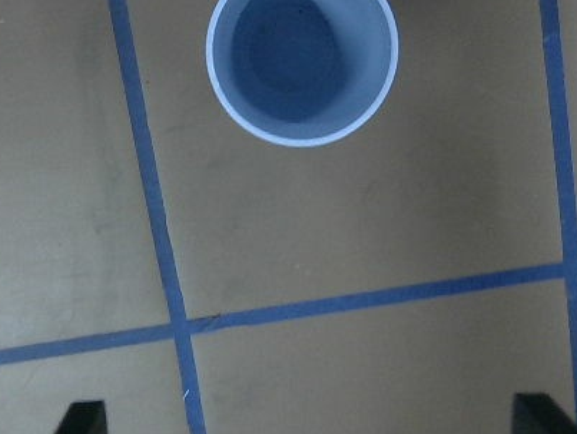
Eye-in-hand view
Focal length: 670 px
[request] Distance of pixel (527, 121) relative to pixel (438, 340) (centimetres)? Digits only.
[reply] 13.9
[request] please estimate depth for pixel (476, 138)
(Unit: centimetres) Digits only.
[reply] 38.2
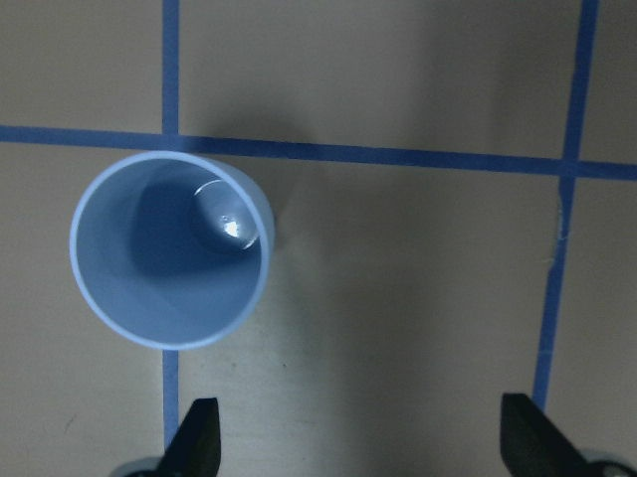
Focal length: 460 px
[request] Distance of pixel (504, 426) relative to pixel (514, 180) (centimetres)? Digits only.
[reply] 17.1
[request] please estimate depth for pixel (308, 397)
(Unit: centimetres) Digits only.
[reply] 30.0
